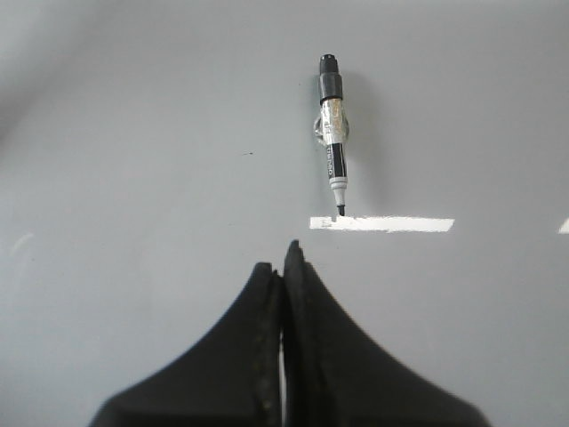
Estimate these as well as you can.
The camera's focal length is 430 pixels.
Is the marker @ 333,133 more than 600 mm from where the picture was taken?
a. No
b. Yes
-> a
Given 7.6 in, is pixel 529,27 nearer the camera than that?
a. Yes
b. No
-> b
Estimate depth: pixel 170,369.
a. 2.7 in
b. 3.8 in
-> a
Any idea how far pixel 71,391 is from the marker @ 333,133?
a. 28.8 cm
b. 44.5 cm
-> a
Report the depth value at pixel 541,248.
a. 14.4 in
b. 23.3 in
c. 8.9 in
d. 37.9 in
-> a
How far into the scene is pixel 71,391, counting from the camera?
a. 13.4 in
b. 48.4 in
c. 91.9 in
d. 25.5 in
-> a
